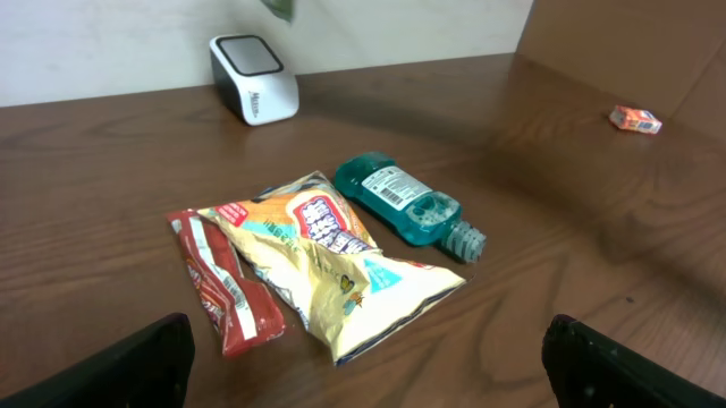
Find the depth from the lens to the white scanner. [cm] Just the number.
49.2
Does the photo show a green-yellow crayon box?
No.
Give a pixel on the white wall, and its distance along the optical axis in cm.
(114,34), 49.7cm
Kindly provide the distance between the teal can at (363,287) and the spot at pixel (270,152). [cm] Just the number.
No teal can visible.
